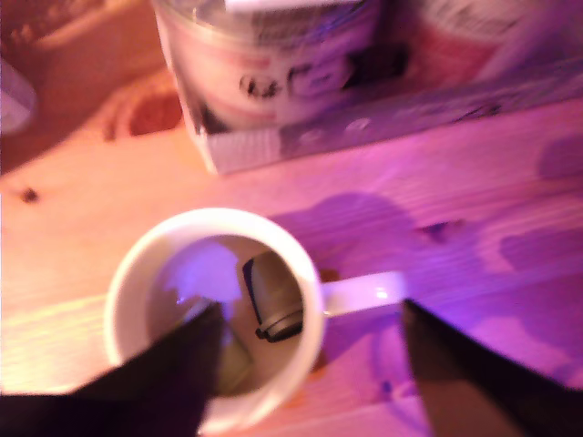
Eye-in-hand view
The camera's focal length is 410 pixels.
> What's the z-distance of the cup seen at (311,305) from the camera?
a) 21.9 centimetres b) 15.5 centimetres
b
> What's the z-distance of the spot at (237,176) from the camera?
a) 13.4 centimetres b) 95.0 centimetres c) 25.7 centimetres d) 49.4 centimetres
c
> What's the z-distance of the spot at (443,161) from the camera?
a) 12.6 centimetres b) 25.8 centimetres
b
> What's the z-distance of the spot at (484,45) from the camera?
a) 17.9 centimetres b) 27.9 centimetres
a
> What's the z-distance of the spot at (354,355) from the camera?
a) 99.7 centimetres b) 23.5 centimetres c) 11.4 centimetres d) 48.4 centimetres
b
